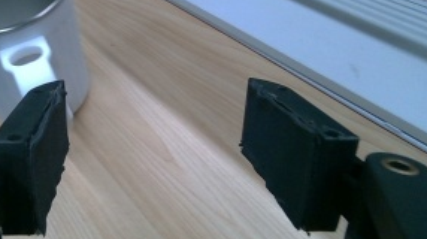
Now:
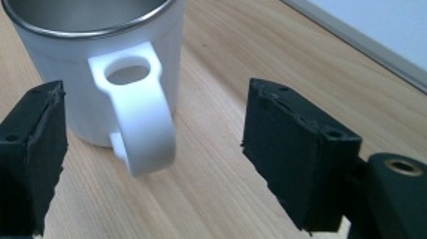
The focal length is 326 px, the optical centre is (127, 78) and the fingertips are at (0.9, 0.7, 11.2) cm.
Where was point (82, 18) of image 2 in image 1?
out of view
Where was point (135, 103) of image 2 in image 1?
[32, 76]
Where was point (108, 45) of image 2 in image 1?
[11, 39]
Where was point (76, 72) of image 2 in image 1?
out of view
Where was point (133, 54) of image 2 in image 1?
[31, 45]
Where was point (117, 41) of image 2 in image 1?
[18, 35]
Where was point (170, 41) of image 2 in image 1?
[62, 35]
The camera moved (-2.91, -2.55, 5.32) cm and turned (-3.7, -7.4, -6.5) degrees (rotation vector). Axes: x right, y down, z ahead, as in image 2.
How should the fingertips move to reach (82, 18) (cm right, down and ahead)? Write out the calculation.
In image 1: out of view, so can't triangulate
Depth ≈ 18.6 cm
Right of the camera = (x − centre x) × depth ÷ focal length = (82 − 127) × 18.6 ÷ 326 = -2.6 cm
Down from the camera = (y − centre y) × depth ÷ focal length = (18 − 78) × 18.6 ÷ 326 = -3.4 cm
Offset = (right, down, depth) − fingertips = (-2.6, -3.4, 18.6) − (0.9, 0.7, 11.2) = (-3.5, -4.1, 7.4) cm
Between the fingers? no
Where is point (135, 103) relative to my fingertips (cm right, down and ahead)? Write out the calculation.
In image 1: (32, 76)
Lens distortion: small
With the camera's turn undone = (32, 76) rotated by (3.7, 7.4, 6.5) degrees = (78, 47)
Shift in x = 78 − 135 = -57 px
Pixels from centre = 78 − 127 = -49 px
Depth = (focal length × move right − pixels from centre × move ahead) ÷ shift = (326 × (-2.91) − (-49) × 5.32) ÷ (-57) = (-948.66 − (-260.68)) ÷ (-57) = -687.98 ÷ (-57) = 12.1 cm
Right of the camera = (x − centre x) × depth ÷ focal length = (135 − 127) × 12.1 ÷ 326 = 0.3 cm
Down from the camera = (y − centre y) × depth ÷ focal length = (103 − 78) × 12.1 ÷ 326 = 0.9 cm
Offset = (right, down, depth) − fingertips = (0.3, 0.9, 12.1) − (0.9, 0.7, 11.2) = (-0.6, 0.2, 0.9) cm
Between the fingers? maybe
